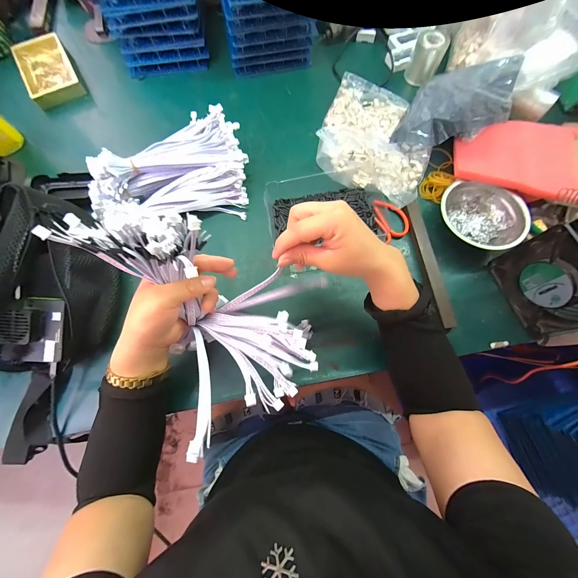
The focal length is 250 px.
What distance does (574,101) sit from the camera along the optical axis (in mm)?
481

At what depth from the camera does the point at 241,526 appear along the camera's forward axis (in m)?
0.204

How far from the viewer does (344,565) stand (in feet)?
0.576

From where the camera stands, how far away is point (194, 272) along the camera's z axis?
0.204m

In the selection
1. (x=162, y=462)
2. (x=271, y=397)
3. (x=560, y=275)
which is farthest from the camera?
(x=162, y=462)

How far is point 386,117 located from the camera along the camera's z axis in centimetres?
46.9

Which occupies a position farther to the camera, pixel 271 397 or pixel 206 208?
pixel 206 208

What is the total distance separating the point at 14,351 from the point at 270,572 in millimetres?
377

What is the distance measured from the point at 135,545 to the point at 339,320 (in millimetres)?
343

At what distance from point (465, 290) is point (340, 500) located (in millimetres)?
340

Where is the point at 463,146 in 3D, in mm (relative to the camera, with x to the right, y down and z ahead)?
(299, -244, 431)

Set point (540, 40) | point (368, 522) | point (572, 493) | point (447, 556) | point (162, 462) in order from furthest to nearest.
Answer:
point (162, 462) > point (572, 493) > point (540, 40) > point (368, 522) > point (447, 556)

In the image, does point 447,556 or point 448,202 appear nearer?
point 447,556

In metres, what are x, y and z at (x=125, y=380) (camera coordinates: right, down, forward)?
(-0.172, 0.096, 0.265)

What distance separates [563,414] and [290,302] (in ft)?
1.963

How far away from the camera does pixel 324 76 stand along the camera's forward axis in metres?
0.535

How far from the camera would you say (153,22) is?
470 mm

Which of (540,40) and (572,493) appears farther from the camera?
(572,493)

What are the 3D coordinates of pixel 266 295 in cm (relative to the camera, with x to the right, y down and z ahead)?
(-2.6, 0.8, 29.8)

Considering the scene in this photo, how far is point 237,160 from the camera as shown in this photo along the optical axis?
0.408 metres

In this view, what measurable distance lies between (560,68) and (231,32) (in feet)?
1.788

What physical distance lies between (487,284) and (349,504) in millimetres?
368

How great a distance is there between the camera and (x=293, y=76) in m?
0.534
